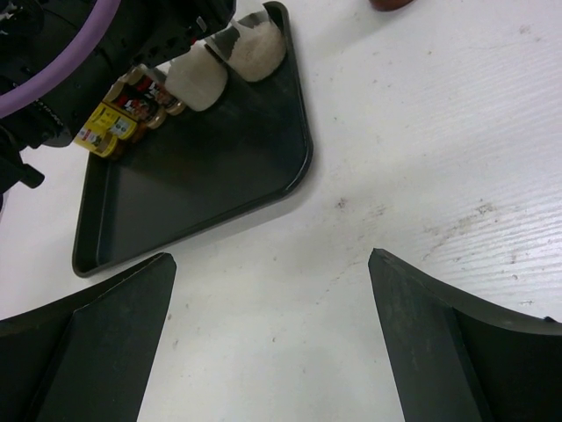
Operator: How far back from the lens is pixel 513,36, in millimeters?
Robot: 239 millimeters
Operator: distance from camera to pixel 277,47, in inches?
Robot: 13.9 inches
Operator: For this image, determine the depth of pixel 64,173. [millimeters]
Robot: 582 millimeters
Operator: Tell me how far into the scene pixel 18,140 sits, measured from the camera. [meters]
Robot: 0.180 meters
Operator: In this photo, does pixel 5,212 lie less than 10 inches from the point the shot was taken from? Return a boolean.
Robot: false
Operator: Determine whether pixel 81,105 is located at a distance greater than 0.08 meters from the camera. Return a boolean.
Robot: true
